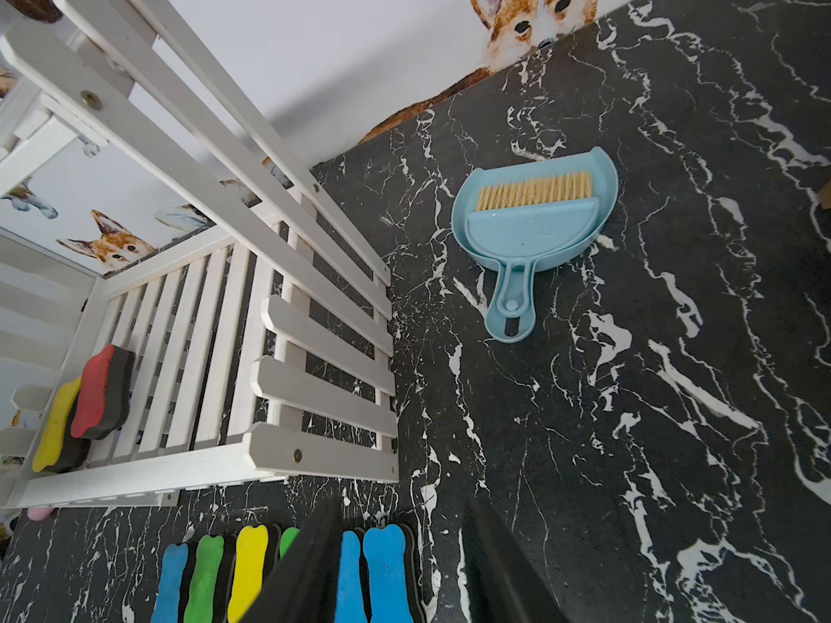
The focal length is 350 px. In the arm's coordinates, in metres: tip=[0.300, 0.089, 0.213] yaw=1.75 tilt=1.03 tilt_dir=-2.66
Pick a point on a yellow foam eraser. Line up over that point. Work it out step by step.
Yellow foam eraser: at (52, 439)
Where the gripper would land: (525, 517)
Offset right in the picture ≈ -0.360 m
Offset up in the picture ≈ 0.051 m
Picture right, in the arm's axes = (cos(yaw), sin(yaw)) = (cos(1.75), sin(1.75)) = (-0.178, 0.984)
Picture up, in the arm's axes = (-sin(yaw), cos(yaw)) = (-0.984, -0.178)
Move = offset right × picture right + offset up × picture up = -0.360 × (-0.178, 0.984) + 0.051 × (-0.984, -0.178) = (0.014, -0.363) m
Goal = tip + move = (0.300, 0.089) + (0.014, -0.363) = (0.314, -0.274) m
Length of the move = √(0.014² + (-0.363)²) = 0.363 m
Already lined up (within 0.02 m)? 0.363 ≥ 0.02, so no
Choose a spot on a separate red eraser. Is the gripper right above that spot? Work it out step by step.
Separate red eraser: at (101, 414)
Where the gripper would land: (525, 517)
Offset right in the picture ≈ -0.303 m
Offset up in the picture ≈ 0.067 m
Picture right, in the arm's axes = (cos(yaw), sin(yaw)) = (cos(1.75), sin(1.75)) = (-0.178, 0.984)
Picture up, in the arm's axes = (-sin(yaw), cos(yaw)) = (-0.984, -0.178)
Move = offset right × picture right + offset up × picture up = -0.303 × (-0.178, 0.984) + 0.067 × (-0.984, -0.178) = (-0.012, -0.310) m
Goal = tip + move = (0.300, 0.089) + (-0.012, -0.310) = (0.288, -0.221) m
Length of the move = √((-0.012)² + (-0.310)²) = 0.310 m
Lined up (within 0.02 m)? 0.310 ≥ 0.02, so no
